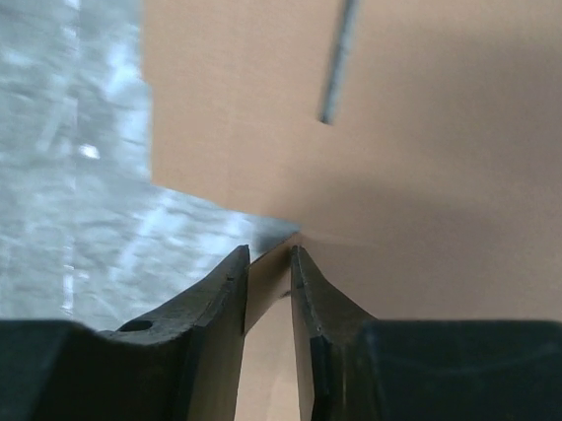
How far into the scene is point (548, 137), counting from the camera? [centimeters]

~12.5 cm

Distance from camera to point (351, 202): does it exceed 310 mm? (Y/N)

N

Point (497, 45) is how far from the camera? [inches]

~4.7 in

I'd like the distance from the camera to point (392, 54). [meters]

~0.124 m

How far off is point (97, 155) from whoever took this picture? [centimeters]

~15.7 cm

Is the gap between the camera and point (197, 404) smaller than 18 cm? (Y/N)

Y

